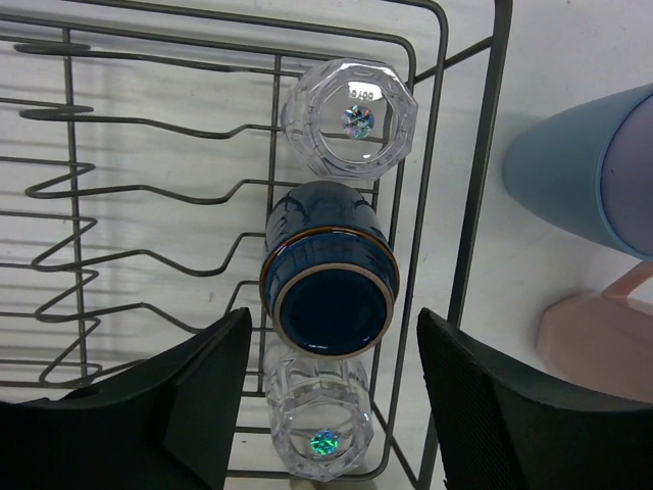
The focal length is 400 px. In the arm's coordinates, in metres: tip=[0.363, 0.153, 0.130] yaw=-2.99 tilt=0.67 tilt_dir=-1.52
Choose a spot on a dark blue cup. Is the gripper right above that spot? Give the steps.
Dark blue cup: at (329, 277)
Going straight down, the gripper lands at: (329, 290)
Offset right in the picture ~ 0.000 m
Offset up in the picture ~ 0.006 m
Picture right, in the arm's axes = (cos(yaw), sin(yaw)) = (cos(-2.99), sin(-2.99)) = (-0.989, -0.151)
Picture up, in the arm's axes = (-sin(yaw), cos(yaw)) = (0.151, -0.989)
Move = offset right * picture right + offset up * picture up = 0.000 * (-0.989, -0.151) + 0.006 * (0.151, -0.989) = (0.001, -0.006) m
New position = tip + move = (0.363, 0.153) + (0.001, -0.006) = (0.364, 0.147) m
Distance to move = sqrt(0.001**2 + (-0.006)**2) = 0.006 m
Lined up (within 0.02 m)? 0.006 < 0.02, so yes
